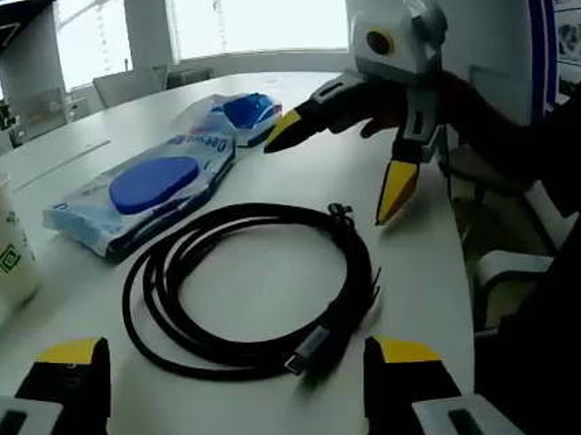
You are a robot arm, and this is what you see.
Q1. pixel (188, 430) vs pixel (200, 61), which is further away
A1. Pixel (200, 61).

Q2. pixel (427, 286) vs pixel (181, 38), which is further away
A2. Pixel (181, 38).

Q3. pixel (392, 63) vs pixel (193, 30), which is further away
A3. Pixel (193, 30).

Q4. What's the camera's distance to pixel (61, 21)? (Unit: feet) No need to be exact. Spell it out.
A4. Eight feet.

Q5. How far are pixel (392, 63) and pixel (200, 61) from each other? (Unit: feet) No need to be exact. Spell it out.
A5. Nine feet.

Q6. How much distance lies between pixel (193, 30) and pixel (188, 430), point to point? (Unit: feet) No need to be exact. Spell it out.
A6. Ten feet.

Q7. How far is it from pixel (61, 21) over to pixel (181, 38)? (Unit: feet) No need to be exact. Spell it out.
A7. Nine feet.

